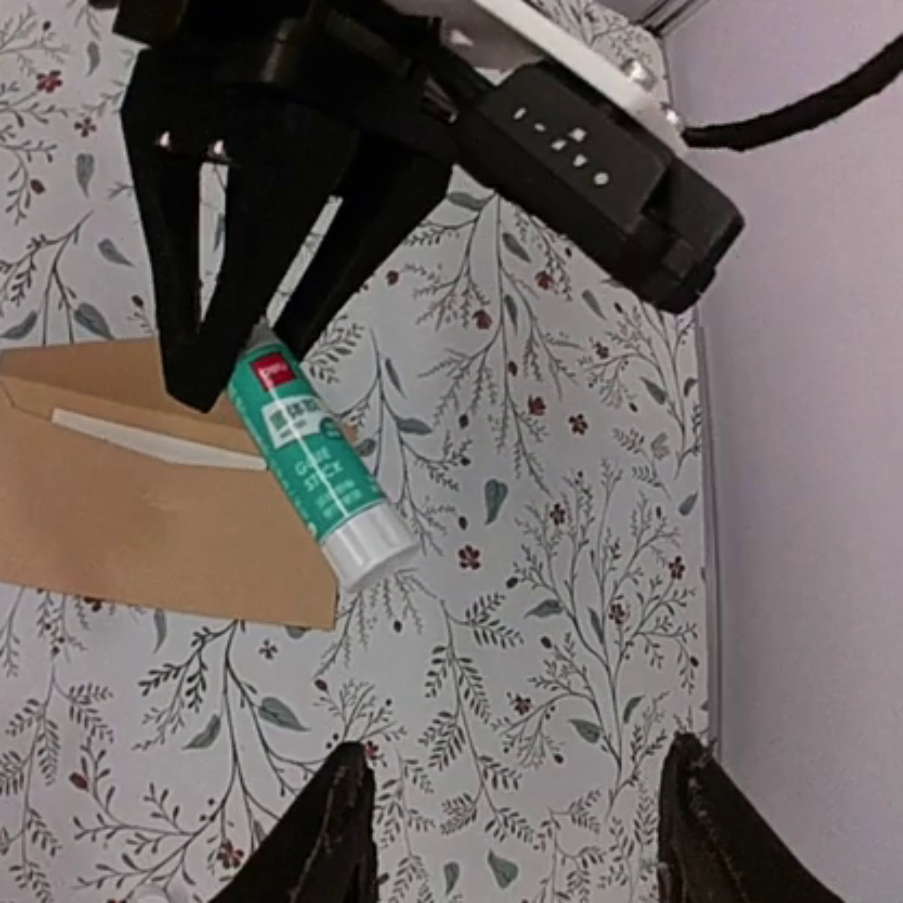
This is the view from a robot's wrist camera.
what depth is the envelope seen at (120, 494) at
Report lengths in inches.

Roughly 14.4 inches

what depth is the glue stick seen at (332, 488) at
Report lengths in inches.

Roughly 6.1 inches

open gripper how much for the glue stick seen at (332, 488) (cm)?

Roughly 1.8 centimetres

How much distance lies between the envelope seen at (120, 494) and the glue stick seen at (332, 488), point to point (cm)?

Roughly 27.4 centimetres

